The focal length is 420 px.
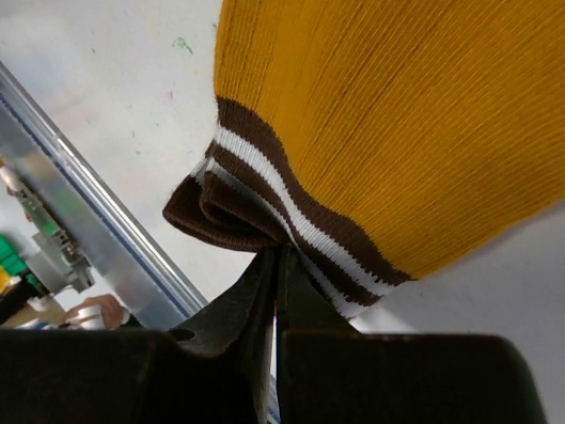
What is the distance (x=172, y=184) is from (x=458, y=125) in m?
0.172

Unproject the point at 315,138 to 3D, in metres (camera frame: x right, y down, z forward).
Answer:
(0.008, -0.017, 0.095)

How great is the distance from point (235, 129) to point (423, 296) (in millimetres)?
73

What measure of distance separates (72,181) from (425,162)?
1.293 ft

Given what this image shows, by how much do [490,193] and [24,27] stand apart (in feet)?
0.890

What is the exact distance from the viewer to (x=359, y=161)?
90mm

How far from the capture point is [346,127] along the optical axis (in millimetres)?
87

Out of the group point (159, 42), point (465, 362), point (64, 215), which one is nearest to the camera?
point (465, 362)

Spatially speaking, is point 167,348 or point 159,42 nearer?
point 167,348

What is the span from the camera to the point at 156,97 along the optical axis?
171 mm

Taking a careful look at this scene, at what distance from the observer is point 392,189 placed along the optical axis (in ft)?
0.293

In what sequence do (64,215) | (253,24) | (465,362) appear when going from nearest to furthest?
(465,362) → (253,24) → (64,215)

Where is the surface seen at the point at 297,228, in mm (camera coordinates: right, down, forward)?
(4, 5, 123)

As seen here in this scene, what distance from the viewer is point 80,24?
0.182m

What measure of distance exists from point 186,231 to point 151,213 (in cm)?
14.4

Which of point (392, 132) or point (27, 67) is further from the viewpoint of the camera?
point (27, 67)

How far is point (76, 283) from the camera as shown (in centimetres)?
106.5

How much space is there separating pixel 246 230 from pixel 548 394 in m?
0.100

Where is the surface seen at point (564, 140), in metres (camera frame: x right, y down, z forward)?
(0.043, -0.011, 0.063)

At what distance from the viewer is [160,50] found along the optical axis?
0.146 m

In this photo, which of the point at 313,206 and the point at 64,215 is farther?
the point at 64,215

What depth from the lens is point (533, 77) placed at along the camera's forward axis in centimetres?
6.0

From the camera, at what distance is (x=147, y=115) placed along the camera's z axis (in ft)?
0.620
